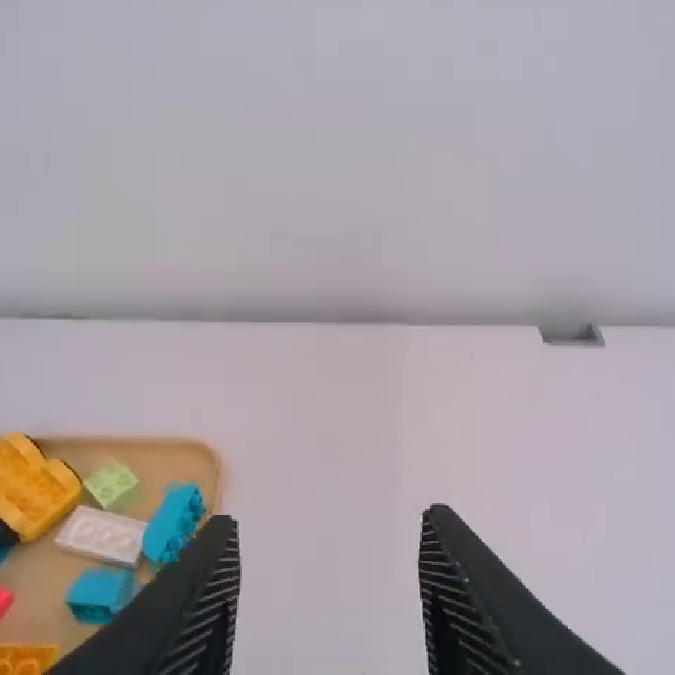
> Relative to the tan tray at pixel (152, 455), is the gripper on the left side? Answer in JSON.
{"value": false}
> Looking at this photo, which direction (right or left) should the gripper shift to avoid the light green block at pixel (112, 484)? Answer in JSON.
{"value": "right"}
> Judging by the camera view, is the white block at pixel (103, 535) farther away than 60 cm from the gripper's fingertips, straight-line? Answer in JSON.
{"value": false}
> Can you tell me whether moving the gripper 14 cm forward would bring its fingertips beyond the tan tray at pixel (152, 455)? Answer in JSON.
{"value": false}
